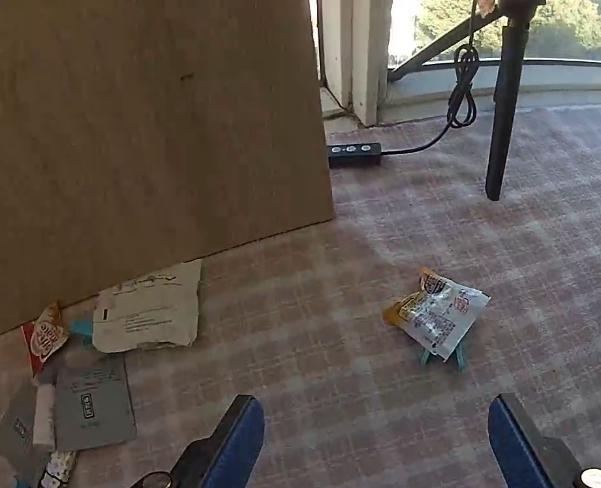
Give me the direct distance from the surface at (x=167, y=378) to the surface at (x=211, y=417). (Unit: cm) I get 4.2 centimeters.
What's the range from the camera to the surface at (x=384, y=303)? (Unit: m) Approximately 0.249 meters.
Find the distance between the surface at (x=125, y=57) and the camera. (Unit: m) About 0.181 meters from the camera.
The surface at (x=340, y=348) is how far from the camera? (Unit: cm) The camera is 23.7 centimeters from the surface at (x=340, y=348).
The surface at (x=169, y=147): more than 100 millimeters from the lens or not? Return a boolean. true
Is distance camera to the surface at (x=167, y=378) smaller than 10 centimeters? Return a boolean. false
